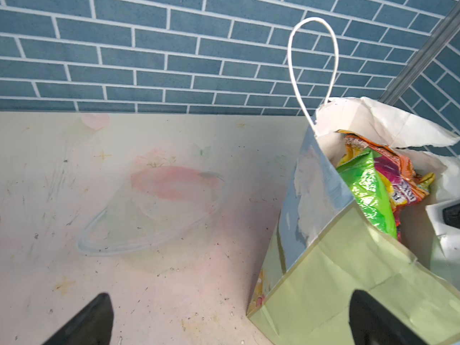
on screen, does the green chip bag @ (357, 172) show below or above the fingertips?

above

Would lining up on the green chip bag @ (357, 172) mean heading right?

yes

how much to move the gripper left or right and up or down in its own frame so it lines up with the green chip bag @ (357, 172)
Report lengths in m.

0.130 to the right / 0.036 down

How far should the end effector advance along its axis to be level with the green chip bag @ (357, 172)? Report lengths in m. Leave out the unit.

0.152

